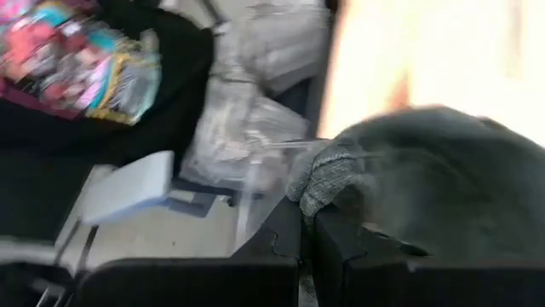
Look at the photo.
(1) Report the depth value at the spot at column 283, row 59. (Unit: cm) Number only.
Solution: 66.3
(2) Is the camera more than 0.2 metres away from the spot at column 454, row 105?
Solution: yes
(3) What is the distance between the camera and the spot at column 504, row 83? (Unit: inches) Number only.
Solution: 9.8
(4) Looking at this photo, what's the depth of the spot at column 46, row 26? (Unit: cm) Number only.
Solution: 47.4
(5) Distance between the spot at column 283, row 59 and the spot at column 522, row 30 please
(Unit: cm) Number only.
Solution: 47.4
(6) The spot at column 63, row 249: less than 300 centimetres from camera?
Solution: yes
